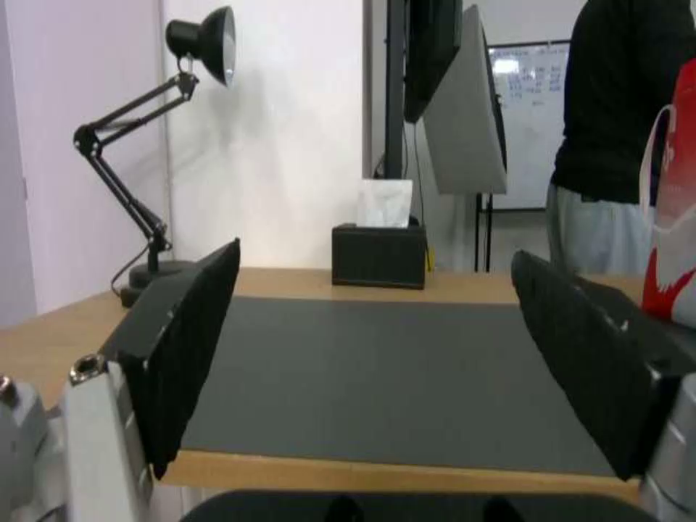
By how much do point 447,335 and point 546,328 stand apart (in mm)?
415

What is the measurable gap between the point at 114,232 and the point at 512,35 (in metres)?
2.96

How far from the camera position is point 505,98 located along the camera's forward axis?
2720 millimetres

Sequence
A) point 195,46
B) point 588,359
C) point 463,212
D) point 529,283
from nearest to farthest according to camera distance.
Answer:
point 588,359, point 529,283, point 195,46, point 463,212

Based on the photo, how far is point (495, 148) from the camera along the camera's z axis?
1.84 m

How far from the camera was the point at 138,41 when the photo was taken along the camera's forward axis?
2.992 ft

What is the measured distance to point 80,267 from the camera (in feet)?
3.30

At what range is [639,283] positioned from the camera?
79.4cm

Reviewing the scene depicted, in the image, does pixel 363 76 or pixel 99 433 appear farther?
pixel 363 76

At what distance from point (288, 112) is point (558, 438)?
816 mm

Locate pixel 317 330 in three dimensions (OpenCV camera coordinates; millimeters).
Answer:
(-44, 75, 528)

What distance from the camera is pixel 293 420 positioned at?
32.5 cm

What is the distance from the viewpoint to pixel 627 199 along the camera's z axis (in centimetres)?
118.3

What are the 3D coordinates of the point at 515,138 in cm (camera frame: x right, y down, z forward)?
(134.8, -74.8, 280.1)

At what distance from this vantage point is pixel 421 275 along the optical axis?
29.06 inches

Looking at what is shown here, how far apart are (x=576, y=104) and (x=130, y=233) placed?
1.54m

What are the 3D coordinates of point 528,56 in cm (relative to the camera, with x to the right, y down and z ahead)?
(137.7, -117.5, 264.6)

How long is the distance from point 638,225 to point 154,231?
4.737 ft

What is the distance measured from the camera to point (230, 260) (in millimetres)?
125

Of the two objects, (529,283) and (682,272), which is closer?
(529,283)

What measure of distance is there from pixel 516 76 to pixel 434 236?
4.043ft

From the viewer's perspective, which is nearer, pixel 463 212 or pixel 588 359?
pixel 588 359

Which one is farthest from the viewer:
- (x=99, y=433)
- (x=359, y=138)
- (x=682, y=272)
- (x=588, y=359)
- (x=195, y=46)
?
(x=359, y=138)
